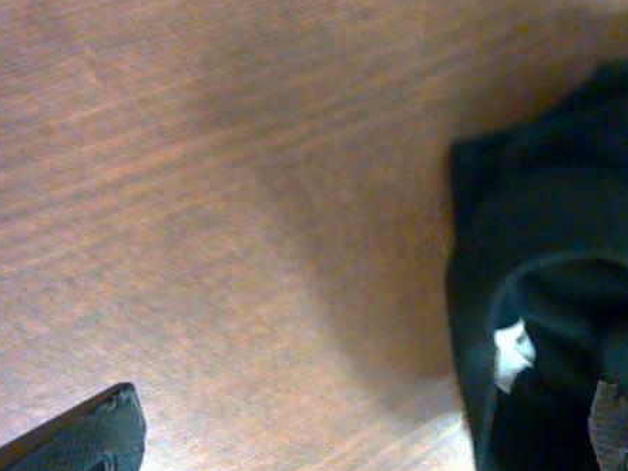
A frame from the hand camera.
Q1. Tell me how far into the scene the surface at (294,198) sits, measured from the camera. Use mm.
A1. Roughly 198 mm.

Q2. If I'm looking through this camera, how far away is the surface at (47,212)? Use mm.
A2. Roughly 182 mm.

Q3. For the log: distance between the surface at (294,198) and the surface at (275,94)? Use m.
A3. Roughly 0.042 m.

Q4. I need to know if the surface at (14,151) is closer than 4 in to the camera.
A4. No.

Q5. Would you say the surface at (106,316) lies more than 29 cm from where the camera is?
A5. No.

